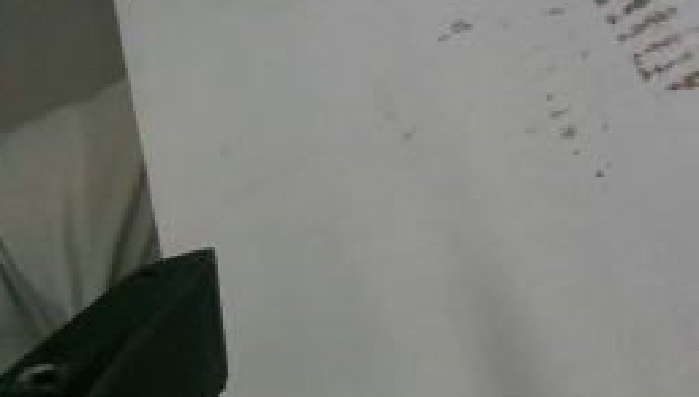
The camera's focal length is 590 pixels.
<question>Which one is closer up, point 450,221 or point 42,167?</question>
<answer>point 450,221</answer>
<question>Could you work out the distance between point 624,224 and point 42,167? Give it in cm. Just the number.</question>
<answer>43.0</answer>
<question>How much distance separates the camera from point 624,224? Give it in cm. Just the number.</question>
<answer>21.9</answer>
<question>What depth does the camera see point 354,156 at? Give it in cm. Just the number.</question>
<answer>26.6</answer>
